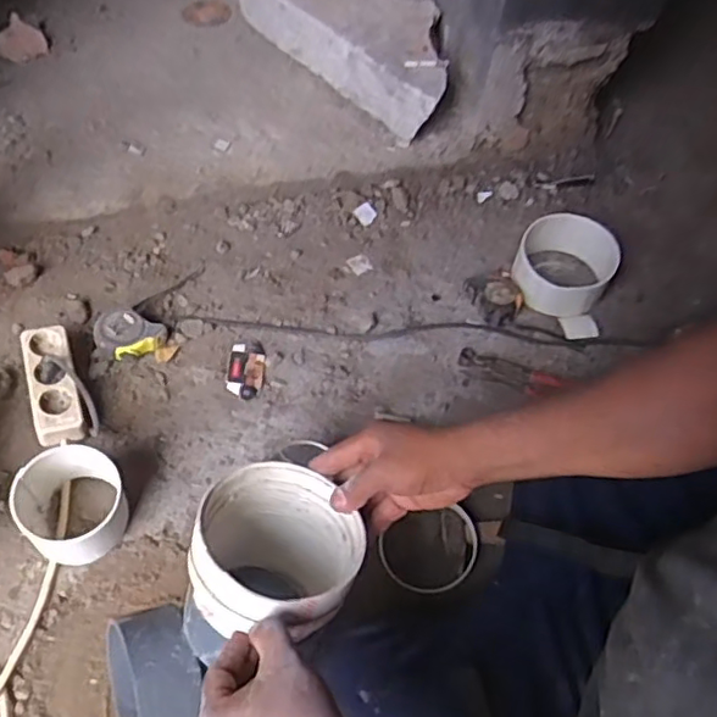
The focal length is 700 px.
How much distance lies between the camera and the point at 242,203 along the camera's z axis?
114.1 cm

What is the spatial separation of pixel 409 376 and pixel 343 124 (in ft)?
1.51

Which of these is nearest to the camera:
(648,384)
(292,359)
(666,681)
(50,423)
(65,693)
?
(666,681)

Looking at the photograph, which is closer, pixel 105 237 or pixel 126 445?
pixel 126 445

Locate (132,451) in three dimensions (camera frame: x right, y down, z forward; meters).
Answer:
(-0.297, 0.122, 0.923)

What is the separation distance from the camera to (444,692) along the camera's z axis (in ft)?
1.91

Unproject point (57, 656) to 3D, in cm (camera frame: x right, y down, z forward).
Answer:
(-33.5, 33.2, 78.4)

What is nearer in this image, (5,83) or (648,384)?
(648,384)

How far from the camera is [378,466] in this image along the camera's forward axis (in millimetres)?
563

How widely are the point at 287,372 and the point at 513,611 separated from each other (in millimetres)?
473

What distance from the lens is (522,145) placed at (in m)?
1.22

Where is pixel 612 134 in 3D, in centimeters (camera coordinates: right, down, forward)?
(46.4, -40.9, 128.6)

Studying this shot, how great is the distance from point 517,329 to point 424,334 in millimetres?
140

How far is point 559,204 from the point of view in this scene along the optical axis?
1211mm

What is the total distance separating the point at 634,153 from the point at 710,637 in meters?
1.11

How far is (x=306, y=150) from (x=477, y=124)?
28.4 cm

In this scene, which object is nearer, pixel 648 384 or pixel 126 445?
pixel 648 384

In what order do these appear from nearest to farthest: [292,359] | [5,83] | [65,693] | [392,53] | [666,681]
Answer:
[666,681]
[65,693]
[292,359]
[392,53]
[5,83]

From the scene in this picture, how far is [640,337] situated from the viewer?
1.07 meters

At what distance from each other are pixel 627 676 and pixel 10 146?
1.14 metres

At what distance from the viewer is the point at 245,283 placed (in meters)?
1.09

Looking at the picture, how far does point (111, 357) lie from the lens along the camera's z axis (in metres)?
0.98

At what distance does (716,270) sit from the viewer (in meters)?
1.14
